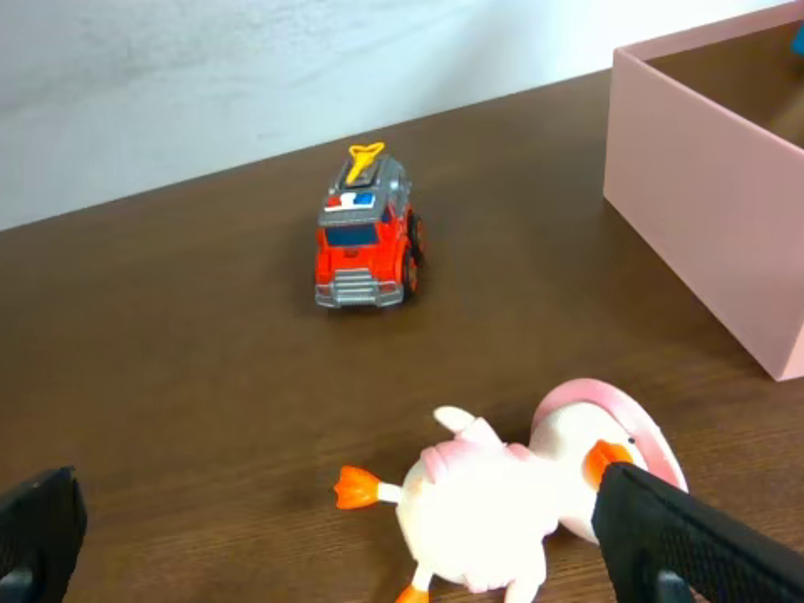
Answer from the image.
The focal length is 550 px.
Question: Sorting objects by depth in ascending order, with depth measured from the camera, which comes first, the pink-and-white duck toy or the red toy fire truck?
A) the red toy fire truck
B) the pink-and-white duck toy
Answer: B)

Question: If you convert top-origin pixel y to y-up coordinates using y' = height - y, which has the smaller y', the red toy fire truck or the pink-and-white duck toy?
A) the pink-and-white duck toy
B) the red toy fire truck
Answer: A)

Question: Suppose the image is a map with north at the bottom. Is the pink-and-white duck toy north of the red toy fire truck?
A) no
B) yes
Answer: B)

